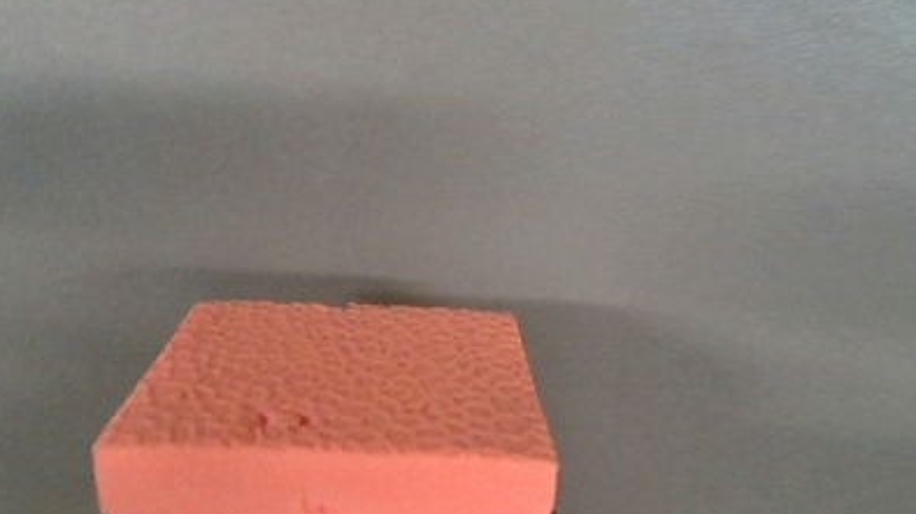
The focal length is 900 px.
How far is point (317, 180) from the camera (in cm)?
21.3
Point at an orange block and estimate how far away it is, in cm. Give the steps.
Position in the image: (328, 480)
Edge pixels: (101, 508), (552, 508)
Size in pixels = 552 − 101 = 451 px
True size ≈ 5.8 cm
Depth = focal length × true size ÷ size in pixels = 900 × 5.8 ÷ 451 = 11.6 cm
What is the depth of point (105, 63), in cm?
21.5
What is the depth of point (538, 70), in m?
0.204
